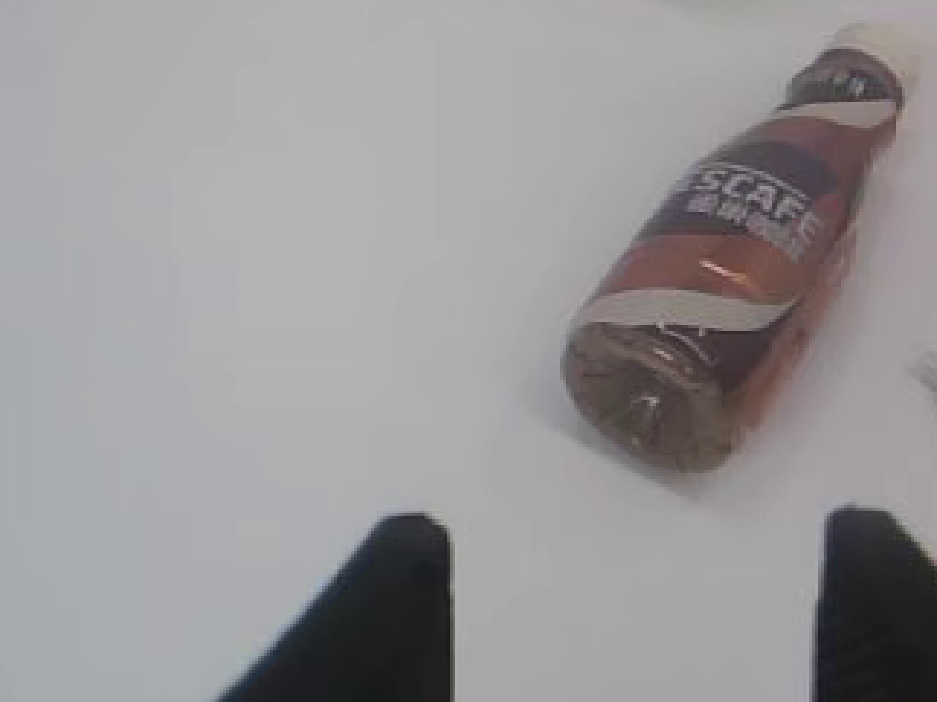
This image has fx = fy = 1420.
the bottle cap at (886, 42) approach depth from the fingertips (millimeters) ... 360
